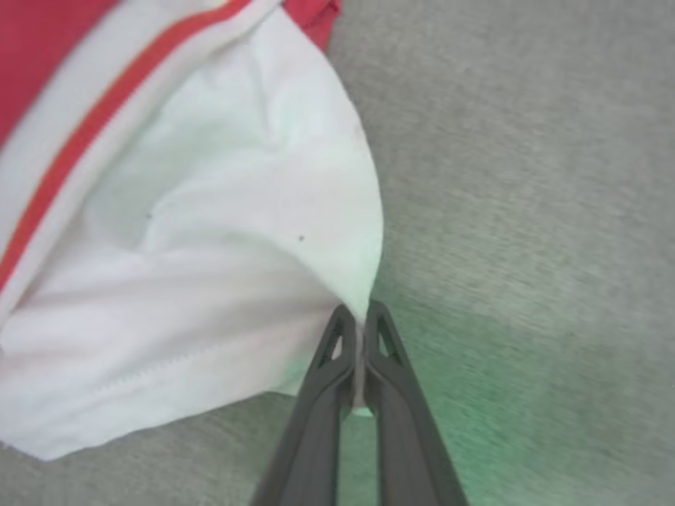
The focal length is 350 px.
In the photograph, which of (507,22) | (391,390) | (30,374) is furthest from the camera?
(507,22)

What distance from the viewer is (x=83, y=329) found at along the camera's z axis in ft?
0.339

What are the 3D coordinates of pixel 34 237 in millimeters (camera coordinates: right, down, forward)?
(-92, -5, 105)

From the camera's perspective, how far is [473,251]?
11.7cm

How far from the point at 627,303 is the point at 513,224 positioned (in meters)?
0.047

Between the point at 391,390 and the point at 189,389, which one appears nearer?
the point at 391,390

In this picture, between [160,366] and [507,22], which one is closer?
[160,366]

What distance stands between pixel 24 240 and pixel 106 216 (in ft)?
0.084

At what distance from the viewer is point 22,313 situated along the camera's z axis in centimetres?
10.7

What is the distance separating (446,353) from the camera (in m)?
0.115

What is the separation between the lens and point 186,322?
0.103 meters

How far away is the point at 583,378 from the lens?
0.112 m

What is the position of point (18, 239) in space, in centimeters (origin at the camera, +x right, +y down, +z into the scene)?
(-9.6, -0.4, 10.4)

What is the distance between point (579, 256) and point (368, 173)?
8.0 centimetres

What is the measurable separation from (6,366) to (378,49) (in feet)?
0.534

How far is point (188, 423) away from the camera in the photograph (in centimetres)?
11.7

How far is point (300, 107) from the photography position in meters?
0.104

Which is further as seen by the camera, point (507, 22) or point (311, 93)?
point (507, 22)

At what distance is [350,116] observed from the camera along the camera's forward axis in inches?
4.16

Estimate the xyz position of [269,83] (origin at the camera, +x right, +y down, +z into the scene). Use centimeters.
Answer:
(-2.1, -5.2, 10.5)

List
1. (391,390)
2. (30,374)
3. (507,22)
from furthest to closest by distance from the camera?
1. (507,22)
2. (30,374)
3. (391,390)

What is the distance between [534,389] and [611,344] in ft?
0.101
